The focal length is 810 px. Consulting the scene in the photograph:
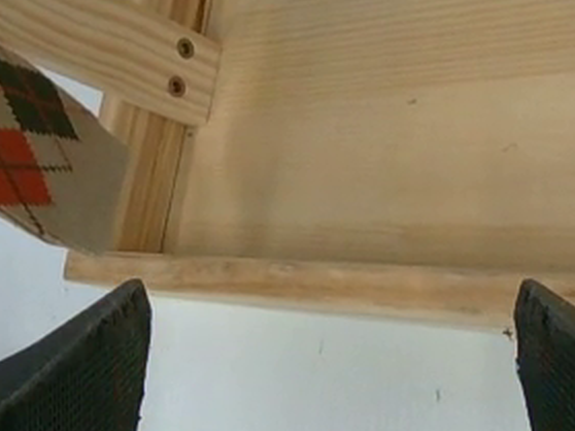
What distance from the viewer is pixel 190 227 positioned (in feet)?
1.417

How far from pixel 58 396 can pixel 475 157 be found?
0.244 m

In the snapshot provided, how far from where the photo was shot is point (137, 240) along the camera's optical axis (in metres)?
0.432

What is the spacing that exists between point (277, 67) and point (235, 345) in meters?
0.142

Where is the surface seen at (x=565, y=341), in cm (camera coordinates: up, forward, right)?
(-1.8, 11.4, 4.0)

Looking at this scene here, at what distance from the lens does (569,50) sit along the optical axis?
300 mm

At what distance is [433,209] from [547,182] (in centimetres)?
5.0

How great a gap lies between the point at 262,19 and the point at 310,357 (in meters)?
0.184

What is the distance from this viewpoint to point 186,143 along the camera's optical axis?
452 mm

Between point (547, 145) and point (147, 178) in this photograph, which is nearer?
point (547, 145)

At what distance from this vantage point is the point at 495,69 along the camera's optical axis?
1.056 feet

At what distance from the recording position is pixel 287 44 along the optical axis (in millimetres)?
414

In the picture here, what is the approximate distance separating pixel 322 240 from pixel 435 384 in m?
0.086

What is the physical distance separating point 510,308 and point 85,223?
0.192 metres

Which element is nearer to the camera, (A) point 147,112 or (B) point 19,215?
(B) point 19,215

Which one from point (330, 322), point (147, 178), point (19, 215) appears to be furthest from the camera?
point (147, 178)

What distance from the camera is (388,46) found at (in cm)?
36.6

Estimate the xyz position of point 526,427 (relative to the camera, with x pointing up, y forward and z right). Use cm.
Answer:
(-7.5, 28.3, 8.5)

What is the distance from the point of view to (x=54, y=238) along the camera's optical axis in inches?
13.44

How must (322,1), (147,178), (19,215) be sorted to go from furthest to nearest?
(147,178), (322,1), (19,215)

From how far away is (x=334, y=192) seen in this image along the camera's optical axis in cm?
36.7

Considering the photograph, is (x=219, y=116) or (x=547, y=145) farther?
(x=219, y=116)

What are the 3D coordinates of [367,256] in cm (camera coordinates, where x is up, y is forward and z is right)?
(-1.8, 34.5, 3.5)
